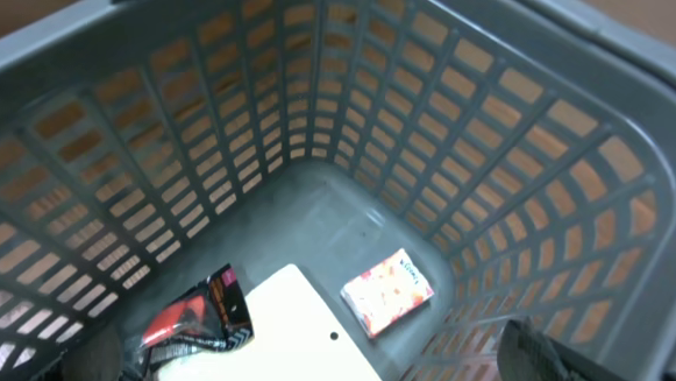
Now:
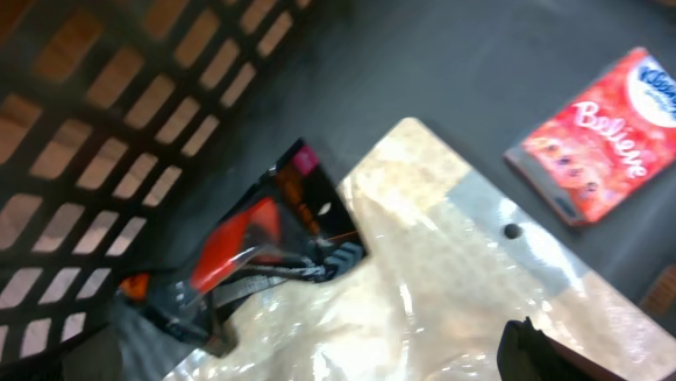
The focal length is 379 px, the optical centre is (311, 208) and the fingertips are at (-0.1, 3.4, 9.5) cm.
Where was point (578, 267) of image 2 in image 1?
[365, 362]
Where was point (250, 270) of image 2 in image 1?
[179, 339]
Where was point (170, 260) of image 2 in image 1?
[124, 328]
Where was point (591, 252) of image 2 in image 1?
[377, 354]
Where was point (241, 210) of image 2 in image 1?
[182, 300]
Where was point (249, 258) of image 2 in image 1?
[181, 329]
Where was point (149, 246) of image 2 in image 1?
[112, 315]
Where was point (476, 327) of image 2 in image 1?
out of view
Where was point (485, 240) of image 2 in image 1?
[320, 338]
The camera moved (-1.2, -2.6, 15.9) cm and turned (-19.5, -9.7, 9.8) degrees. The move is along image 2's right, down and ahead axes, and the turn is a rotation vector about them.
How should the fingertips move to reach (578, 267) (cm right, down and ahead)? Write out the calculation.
Same point in image 1: (365, 362)
Lens distortion: small
Without the rotation = (365, 362) rotated by (19.5, 9.7, -9.8) degrees = (441, 213)
Parallax in x = 441 − 578 = -137 px
Pixels from centre = 441 − 311 = 130 px
Depth = (focal length × move right − pixels from centre × move ahead) ÷ parallax = (379 × (-1.2) − 130 × 15.9) ÷ (-137) = (-454.8 − 2067) ÷ (-137) = -2521.8 ÷ (-137) = 18.4 cm
Right of the camera ≈ 13.2 cm
Down from the camera ≈ 2.9 cm
Offset = (right, down, depth) − fingertips = (13.2, 2.9, 18.4) − (-0.1, 3.4, 9.5) = (13.3, -0.5, 8.9) cm
Would closing now pinch that exact spot? no
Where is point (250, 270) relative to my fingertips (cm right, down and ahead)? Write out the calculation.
Same point in image 1: (179, 339)
Lens distortion: small
Without the rotation = (179, 339) rotated by (19.5, 9.7, -9.8) degrees = (265, 216)
Parallax in y = 216 − 270 = -54 px
Pixels from centre = 216 − 208 = 8 px
Depth = (focal length × move down − pixels from centre × move ahead) ÷ parallax = (379 × (-2.6) − 8 × 15.9) ÷ (-54) = (-985.4 − 127.2) ÷ (-54) = -1112.6 ÷ (-54) = 20.6 cm
Right of the camera = (x − centre x) × depth ÷ focal length = (250 − 311) × 20.6 ÷ 379 = -3.3 cm
Down from the camera = (y − centre y) × depth ÷ focal length = (270 − 208) × 20.6 ÷ 379 = 3.4 cm
Offset = (right, down, depth) − fingertips = (-3.3, 3.4, 20.6) − (-0.1, 3.4, 9.5) = (-3.2, 0.0, 11.1) cm
Would closing now pinch that exact spot? no
